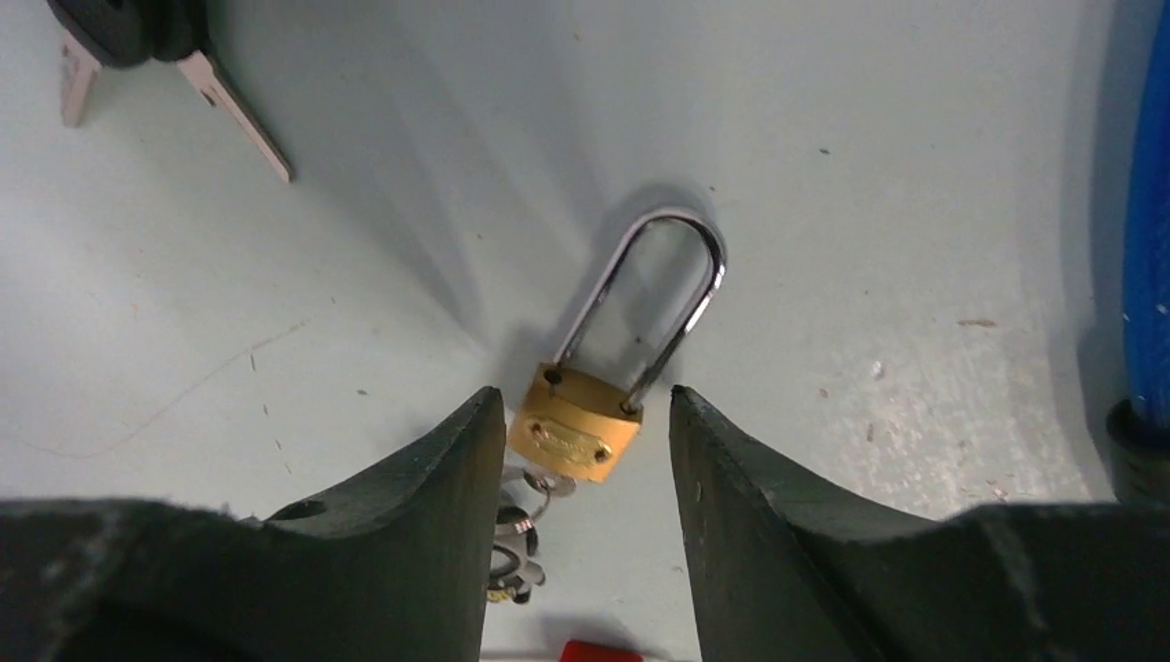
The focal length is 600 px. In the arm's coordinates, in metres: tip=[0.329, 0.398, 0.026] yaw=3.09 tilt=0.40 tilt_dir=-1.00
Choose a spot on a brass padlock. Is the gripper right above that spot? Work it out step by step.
Brass padlock: pixel (578, 417)
Where the gripper would land: (587, 401)
Gap right in the image ≈ -0.002 m
Gap up in the image ≈ -0.003 m
Image right, in the arm's axes = (cos(yaw), sin(yaw)) = (cos(3.09), sin(3.09)) = (-0.999, 0.052)
Image up, in the arm's axes = (-sin(yaw), cos(yaw)) = (-0.052, -0.999)
Move = gap right × image right + gap up × image up = -0.002 × (-0.999, 0.052) + (-0.003) × (-0.052, -0.999) = (0.002, 0.003) m
Target = tip + move = (0.329, 0.398) + (0.002, 0.003) = (0.331, 0.401) m
Distance to move = √(0.002² + 0.003²) = 0.004 m
Lined up (within 0.02 m)? 0.004 < 0.02, so yes
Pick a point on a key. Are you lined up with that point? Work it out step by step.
Key: pixel (184, 37)
Where the gripper would land: (587, 401)
Gap right in the image ≈ -0.084 m
Gap up in the image ≈ 0.082 m
Image right, in the arm's axes = (cos(yaw), sin(yaw)) = (cos(3.09), sin(3.09)) = (-0.999, 0.052)
Image up, in the arm's axes = (-sin(yaw), cos(yaw)) = (-0.052, -0.999)
Move = gap right × image right + gap up × image up = -0.084 × (-0.999, 0.052) + 0.082 × (-0.052, -0.999) = (0.080, -0.086) m
Target = tip + move = (0.329, 0.398) + (0.080, -0.086) = (0.409, 0.312) m
Distance to move = √(0.080² + (-0.086)²) = 0.117 m
Lined up (within 0.02 m)? 0.117 ≥ 0.02, so no
